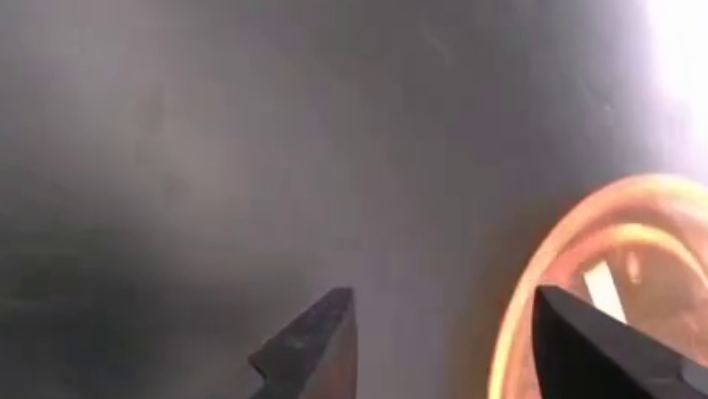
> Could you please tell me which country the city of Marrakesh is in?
Marrakesh is in Morocco.
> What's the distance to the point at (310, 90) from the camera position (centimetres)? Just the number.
16.9
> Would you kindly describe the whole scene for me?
This is a blurry close-up of a dark grey surface, with a bright glare in the upper right corner. A round, translucent-looking object with an orange rim is partly visible at the right, with a small whitish piece showing within it. Two dark gripper fingers reach in from the bottom edge.
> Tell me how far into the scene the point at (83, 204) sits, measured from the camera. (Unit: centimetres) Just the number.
14.2
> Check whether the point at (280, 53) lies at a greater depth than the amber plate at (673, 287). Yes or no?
No.
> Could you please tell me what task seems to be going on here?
The gripper seems to be working near a round, orange-rimmed object, though the exact task isn't clear.
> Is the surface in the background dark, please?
Yes, it is dark grey.
